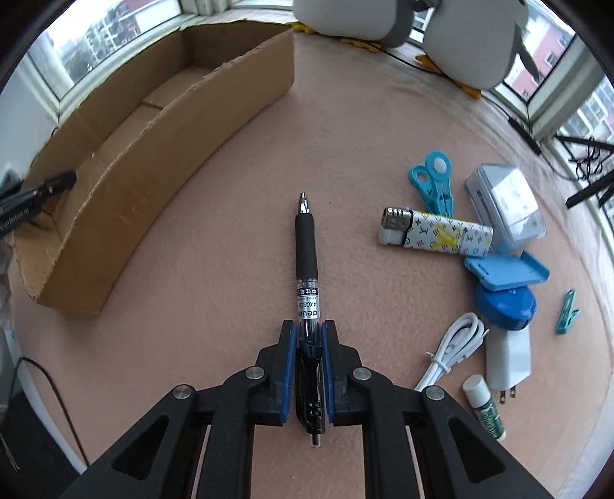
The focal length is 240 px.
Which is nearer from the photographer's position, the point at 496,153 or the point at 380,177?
the point at 380,177

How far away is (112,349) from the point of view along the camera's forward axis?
114 mm

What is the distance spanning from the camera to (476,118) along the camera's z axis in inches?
7.26

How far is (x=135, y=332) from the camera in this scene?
0.388ft

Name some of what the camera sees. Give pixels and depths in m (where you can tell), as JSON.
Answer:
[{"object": "small bottle", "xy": [483, 407], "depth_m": 0.102}, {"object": "blue round holder", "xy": [503, 303], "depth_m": 0.105}, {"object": "white cable", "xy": [456, 345]}, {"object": "clear case", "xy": [506, 203]}, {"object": "cardboard box", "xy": [172, 146], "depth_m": 0.104}, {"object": "patterned lighter", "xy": [438, 232], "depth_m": 0.124}]

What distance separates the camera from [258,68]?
0.113 m

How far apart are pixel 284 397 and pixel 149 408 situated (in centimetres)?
11.5

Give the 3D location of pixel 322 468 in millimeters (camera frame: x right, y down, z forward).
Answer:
(9, 121, 103)

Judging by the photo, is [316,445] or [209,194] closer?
[316,445]

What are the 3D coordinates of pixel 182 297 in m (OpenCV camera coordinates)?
(-0.074, 0.019, 0.125)

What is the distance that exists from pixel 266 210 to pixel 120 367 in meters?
0.147

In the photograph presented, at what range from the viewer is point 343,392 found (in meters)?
0.068

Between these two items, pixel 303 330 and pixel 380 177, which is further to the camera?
pixel 380 177

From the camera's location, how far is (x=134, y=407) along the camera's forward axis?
4.15 inches

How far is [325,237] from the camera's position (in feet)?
0.449

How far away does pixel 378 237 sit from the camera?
0.136 metres

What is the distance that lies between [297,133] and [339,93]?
0.234ft

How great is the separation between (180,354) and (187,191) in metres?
0.106
